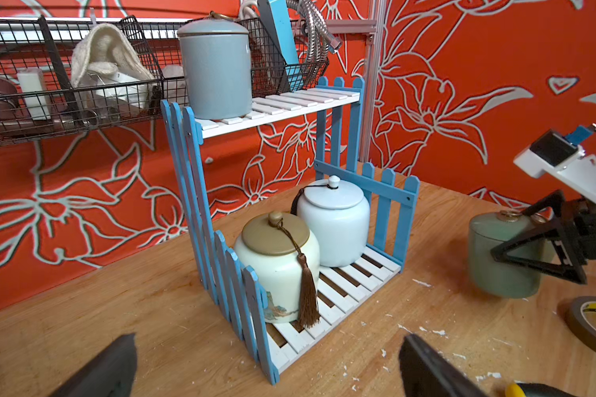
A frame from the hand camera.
How far is the upright sage green canister located at (500, 278) from where the fingertips are, in cm?
=> 41.9 centimetres.
Looking at the image, does the grey-blue tea canister located at (215, 73) sit to the right of the end effector? Yes or no?
=> No.
Up or down, and how much, to bring the fingers in line with the grey-blue tea canister located at (215, 73) in the wrist camera picture, in cm?
=> 6.9 centimetres up.
In this picture, how far from the camera is the grey-blue tea canister located at (215, 73), in cm?
=> 28.1 centimetres.
